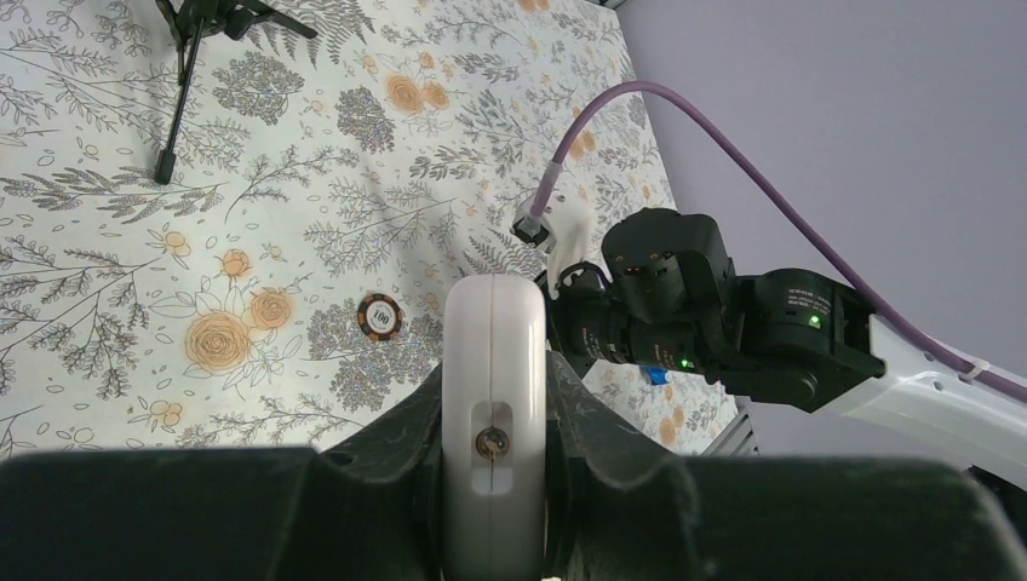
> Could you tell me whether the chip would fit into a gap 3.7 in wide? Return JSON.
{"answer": true}
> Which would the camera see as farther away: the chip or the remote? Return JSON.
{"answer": "chip"}
